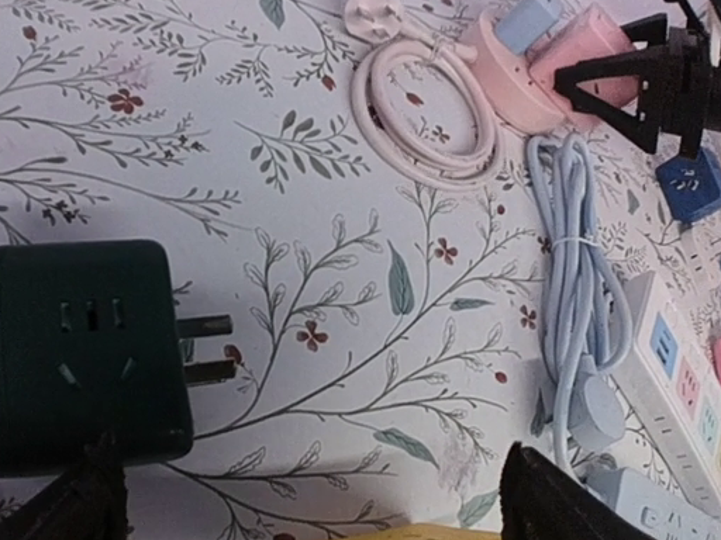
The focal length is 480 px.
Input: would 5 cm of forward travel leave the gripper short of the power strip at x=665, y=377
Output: Yes.
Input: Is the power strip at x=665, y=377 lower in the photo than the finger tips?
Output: No.
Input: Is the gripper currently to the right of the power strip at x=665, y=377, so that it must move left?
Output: No.
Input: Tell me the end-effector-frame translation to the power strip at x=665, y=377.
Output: Right 21.5 cm, down 9.0 cm, forward 11.0 cm.
